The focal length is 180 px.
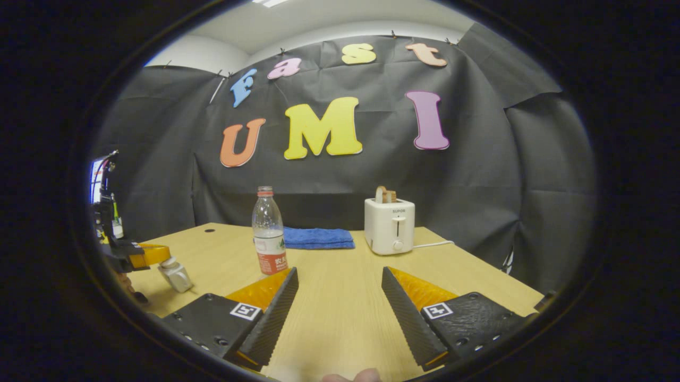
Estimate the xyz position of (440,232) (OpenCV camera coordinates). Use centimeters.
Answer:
(39.8, 10.9, 58.1)

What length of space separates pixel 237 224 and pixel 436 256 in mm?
866

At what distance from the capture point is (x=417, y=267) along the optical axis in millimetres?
352

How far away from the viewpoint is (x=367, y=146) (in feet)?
2.02

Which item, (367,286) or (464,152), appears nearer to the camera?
(367,286)

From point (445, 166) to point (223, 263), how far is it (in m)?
0.78

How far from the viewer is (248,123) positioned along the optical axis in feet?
2.47

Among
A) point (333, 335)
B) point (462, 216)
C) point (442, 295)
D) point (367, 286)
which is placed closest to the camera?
point (442, 295)

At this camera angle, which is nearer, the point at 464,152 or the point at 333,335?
the point at 333,335

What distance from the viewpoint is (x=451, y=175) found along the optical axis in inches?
20.65

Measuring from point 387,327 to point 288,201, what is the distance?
25.29 inches

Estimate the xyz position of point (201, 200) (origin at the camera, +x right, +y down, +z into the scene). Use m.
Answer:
(-0.801, -0.048, 0.801)

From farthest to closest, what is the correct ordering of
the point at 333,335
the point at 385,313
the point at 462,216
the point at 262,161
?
1. the point at 262,161
2. the point at 462,216
3. the point at 385,313
4. the point at 333,335

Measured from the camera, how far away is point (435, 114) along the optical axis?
49.0 cm

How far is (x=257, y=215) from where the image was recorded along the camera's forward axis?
273mm

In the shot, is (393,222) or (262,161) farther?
(262,161)

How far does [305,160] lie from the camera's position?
2.265ft

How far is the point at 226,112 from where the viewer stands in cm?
78.0

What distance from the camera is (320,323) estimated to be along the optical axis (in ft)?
0.65

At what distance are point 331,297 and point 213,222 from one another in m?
0.89

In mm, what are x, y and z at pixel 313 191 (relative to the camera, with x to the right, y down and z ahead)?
(-91, -71, 688)

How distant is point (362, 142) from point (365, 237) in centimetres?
39.9

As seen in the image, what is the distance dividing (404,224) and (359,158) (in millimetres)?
347
